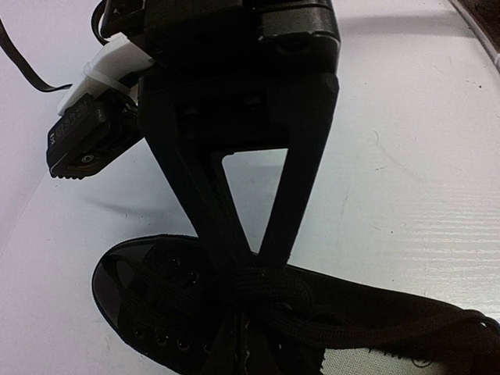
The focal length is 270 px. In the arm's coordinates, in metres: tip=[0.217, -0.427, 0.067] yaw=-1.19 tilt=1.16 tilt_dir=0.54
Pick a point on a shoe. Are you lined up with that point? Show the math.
Shoe: at (197, 319)
Where the gripper would land if lowered straight down: (244, 317)
Gap right in the picture ≈ -0.031 m
Gap up in the picture ≈ 0.004 m
Picture right, in the arm's axes = (cos(yaw), sin(yaw)) = (cos(-1.19), sin(-1.19)) = (0.372, -0.928)
Picture up, in the arm's axes = (-sin(yaw), cos(yaw)) = (0.928, 0.372)
Move = gap right · picture right + gap up · picture up = -0.031 · (0.372, -0.928) + 0.004 · (0.928, 0.372) = (-0.008, 0.030) m
Target = tip + move = (0.217, -0.427) + (-0.008, 0.030) = (0.209, -0.397) m
Length of the move = √((-0.008)² + 0.030²) = 0.031 m
Lined up (within 0.02 m)? 0.031 ≥ 0.02, so no
